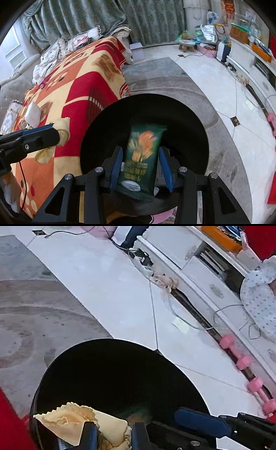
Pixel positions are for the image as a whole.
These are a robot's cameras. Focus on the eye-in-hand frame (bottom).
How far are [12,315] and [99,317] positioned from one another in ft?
1.251

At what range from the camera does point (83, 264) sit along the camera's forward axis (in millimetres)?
1316

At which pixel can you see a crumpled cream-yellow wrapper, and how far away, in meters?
(74, 420), 0.123 meters

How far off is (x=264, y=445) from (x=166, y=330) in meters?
1.095

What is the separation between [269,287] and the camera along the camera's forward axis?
117.2 centimetres

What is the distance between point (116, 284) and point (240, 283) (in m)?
0.766

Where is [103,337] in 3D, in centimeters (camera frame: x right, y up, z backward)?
(-14.1, 0.4, -97.8)

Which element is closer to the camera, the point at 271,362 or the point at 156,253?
the point at 271,362

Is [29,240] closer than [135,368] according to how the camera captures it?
No

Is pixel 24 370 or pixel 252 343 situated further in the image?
pixel 252 343

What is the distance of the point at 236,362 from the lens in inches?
55.45

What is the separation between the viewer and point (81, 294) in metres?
1.103

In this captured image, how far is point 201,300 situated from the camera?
59.39 inches

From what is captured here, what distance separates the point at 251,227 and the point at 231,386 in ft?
3.674

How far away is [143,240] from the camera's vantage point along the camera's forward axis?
64.85 inches

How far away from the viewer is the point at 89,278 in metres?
1.236

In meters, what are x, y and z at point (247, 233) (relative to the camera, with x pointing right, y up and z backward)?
(0.781, 0.763, -1.453)

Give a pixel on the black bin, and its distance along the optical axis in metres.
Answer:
(116, 372), 0.294 metres

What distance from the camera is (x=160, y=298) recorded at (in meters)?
1.465
